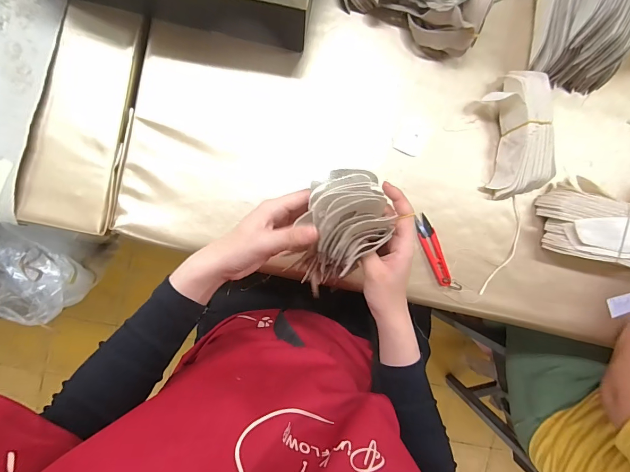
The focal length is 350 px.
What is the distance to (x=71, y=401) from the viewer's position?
352 mm

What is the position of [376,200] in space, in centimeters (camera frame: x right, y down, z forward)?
(5.9, -3.2, 32.9)

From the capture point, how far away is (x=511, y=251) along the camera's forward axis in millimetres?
480

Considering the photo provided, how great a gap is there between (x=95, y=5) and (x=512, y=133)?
545 mm

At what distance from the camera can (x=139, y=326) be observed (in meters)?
0.35

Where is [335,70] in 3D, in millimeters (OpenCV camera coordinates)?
(29, -220, 476)

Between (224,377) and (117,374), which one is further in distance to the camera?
(117,374)

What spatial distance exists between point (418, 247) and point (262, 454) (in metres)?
0.33

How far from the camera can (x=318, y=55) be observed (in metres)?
0.47

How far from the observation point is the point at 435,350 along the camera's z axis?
125.1 centimetres

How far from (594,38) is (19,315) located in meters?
0.86

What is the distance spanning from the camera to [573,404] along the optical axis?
22.79 inches

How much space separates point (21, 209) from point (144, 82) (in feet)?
0.72

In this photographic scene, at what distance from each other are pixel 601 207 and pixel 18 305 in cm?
85.9

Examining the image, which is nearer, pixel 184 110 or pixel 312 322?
pixel 184 110

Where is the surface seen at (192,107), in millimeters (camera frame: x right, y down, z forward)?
(-160, -167, 470)

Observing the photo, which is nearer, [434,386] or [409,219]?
[409,219]

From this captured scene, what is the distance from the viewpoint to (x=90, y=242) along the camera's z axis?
0.63m

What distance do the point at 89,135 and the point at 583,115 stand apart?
2.136 ft

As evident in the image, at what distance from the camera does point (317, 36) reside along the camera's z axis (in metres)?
0.47

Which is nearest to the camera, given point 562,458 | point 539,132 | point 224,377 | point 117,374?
point 224,377

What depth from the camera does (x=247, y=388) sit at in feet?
0.95

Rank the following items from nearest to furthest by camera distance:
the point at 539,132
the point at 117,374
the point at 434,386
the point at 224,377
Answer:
the point at 224,377 → the point at 117,374 → the point at 539,132 → the point at 434,386
